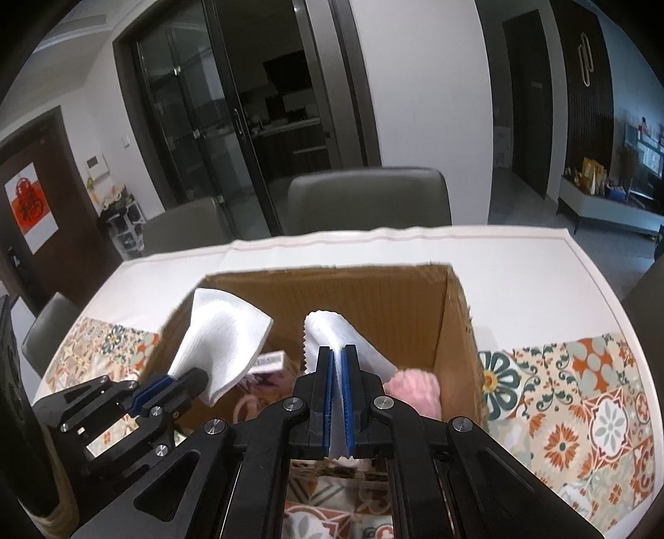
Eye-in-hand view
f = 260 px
Camera-wise, the point at (348,315) or the point at (152,193), which is closer? -> Should be the point at (348,315).
How far into the scene is the point at (133,263), counting from the camera? In millimeters, please. -> I'd estimate 700 mm.
distance camera the point at (186,275)
In millimeters, please. -> Roughly 544 mm.
I need to know if the point at (275,214) is closer than 4000 mm to the camera. -> yes
camera to the point at (455,360) distance pls
In millimeters, please. -> Around 158 mm.
depth of the point at (299,501)
In millimeters, please. -> I'd estimate 182 mm.
distance from the point at (152,193) to the point at (133,263)? In millimeters, please. -> I get 1139 mm.
